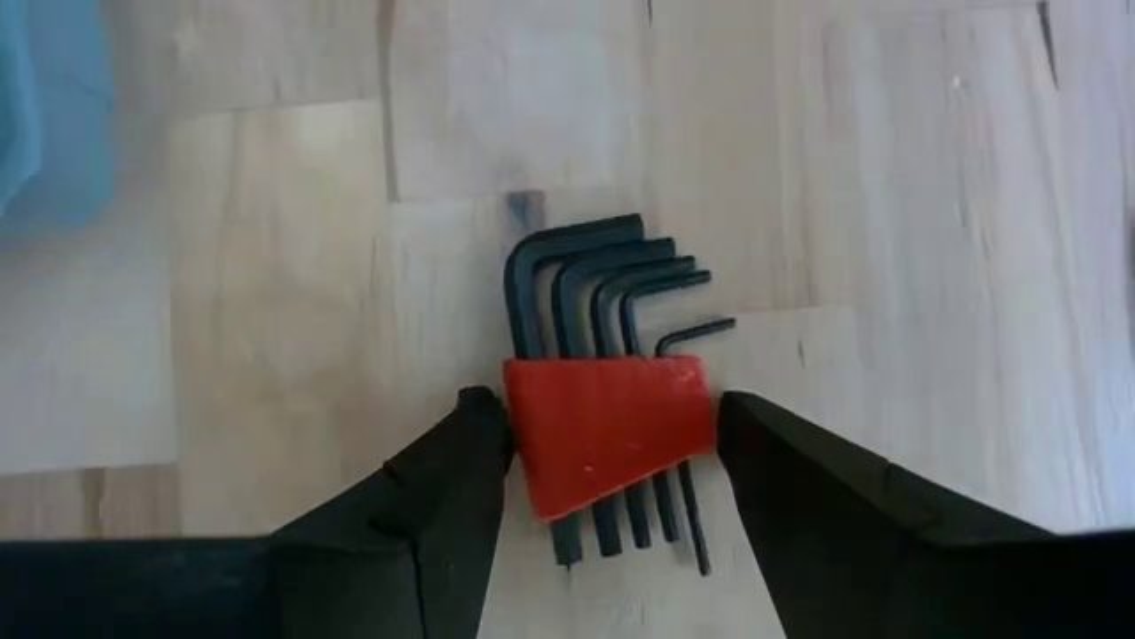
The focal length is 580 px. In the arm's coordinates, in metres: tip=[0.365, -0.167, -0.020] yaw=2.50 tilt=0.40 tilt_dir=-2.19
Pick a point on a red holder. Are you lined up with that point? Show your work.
Red holder: pixel (610, 435)
Spot straight below the gripper: (623, 419)
Error right in the picture: about -0.003 m
Error up in the picture: about -0.001 m
Picture right, in the arm's axes = (cos(yaw), sin(yaw)) = (cos(2.50), sin(2.50)) = (-0.801, 0.598)
Picture up, in the arm's axes = (-sin(yaw), cos(yaw)) = (-0.598, -0.801)
Move = error right * picture right + error up * picture up = -0.003 * (-0.801, 0.598) + (-0.001) * (-0.598, -0.801) = (0.003, -0.001) m
Goal = tip + move = (0.365, -0.167) + (0.003, -0.001) = (0.368, -0.168) m
Distance to move = sqrt(0.003^2 + (-0.001)^2) = 0.003 m
Lined up (within 0.02 m)? 0.003 < 0.02, so yes
